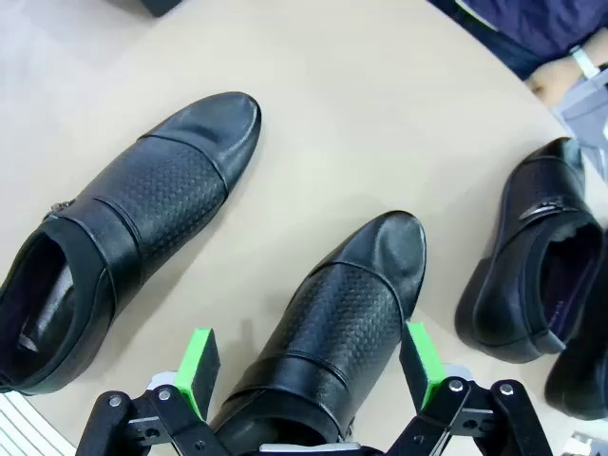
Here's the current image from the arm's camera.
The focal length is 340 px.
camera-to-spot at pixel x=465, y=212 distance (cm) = 29.3
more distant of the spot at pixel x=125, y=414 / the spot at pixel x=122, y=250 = spot at pixel x=122, y=250
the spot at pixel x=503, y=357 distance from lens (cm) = 22.6
